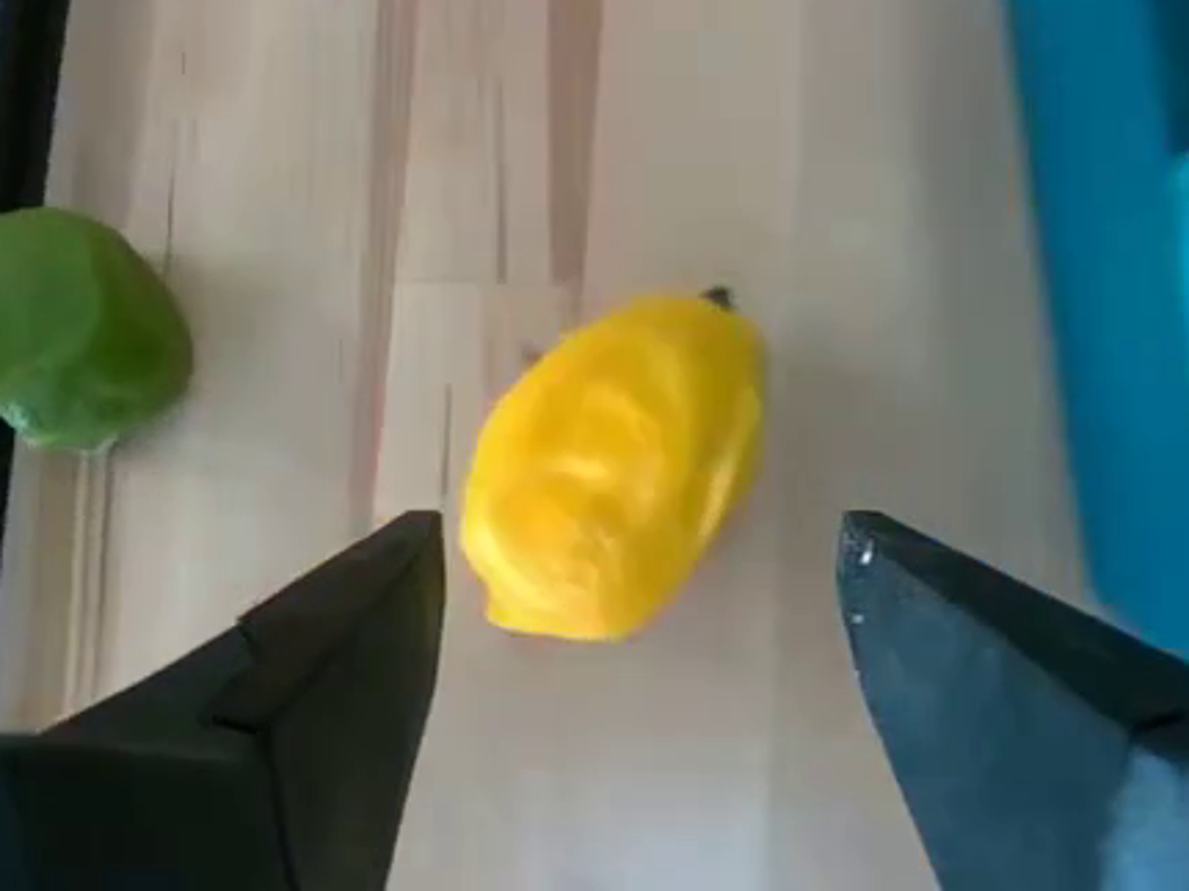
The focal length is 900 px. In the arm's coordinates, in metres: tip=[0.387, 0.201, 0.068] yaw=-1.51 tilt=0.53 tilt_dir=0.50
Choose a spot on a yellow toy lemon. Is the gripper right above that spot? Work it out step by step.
Yellow toy lemon: at (616, 451)
Spot straight below the gripper: (692, 546)
Offset right in the image ≈ -0.011 m
Offset up in the image ≈ 0.016 m
Image right, in the arm's axes = (cos(yaw), sin(yaw)) = (cos(-1.51), sin(-1.51)) = (0.061, -0.998)
Image up, in the arm's axes = (-sin(yaw), cos(yaw)) = (0.998, 0.061)
Move = offset right × image right + offset up × image up = -0.011 × (0.061, -0.998) + 0.016 × (0.998, 0.061) = (0.015, 0.012) m
Goal = tip + move = (0.387, 0.201) + (0.015, 0.012) = (0.402, 0.213) m
Length of the move = √(0.015² + 0.012²) = 0.019 m
Lined up (within 0.02 m)? 0.019 < 0.02, so yes
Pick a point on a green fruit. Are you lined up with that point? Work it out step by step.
Green fruit: at (48, 313)
Spot straight below the gripper: (692, 546)
Offset right in the image ≈ -0.126 m
Offset up in the image ≈ 0.045 m
Image right, in the arm's axes = (cos(yaw), sin(yaw)) = (cos(-1.51), sin(-1.51)) = (0.061, -0.998)
Image up, in the arm's axes = (-sin(yaw), cos(yaw)) = (0.998, 0.061)
Move = offset right × image right + offset up × image up = -0.126 × (0.061, -0.998) + 0.045 × (0.998, 0.061) = (0.037, 0.128) m
Goal = tip + move = (0.387, 0.201) + (0.037, 0.128) = (0.424, 0.329) m
Length of the move = √(0.037² + 0.128²) = 0.133 m
Lined up (within 0.02 m)? 0.133 ≥ 0.02, so no
